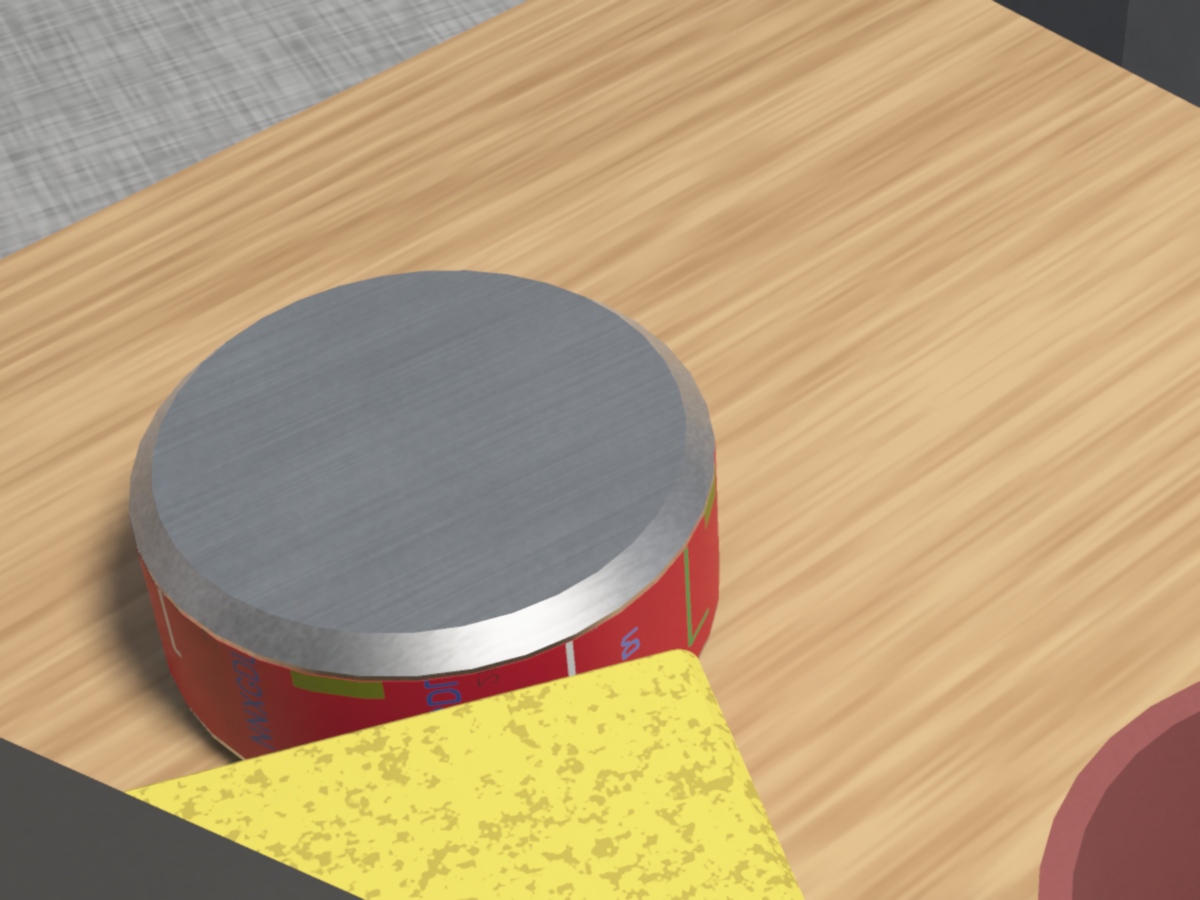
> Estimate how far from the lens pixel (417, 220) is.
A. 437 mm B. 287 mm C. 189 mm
A.
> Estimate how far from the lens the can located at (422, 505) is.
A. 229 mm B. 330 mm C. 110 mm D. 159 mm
B.
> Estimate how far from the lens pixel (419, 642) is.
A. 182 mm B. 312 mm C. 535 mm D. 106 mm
B.
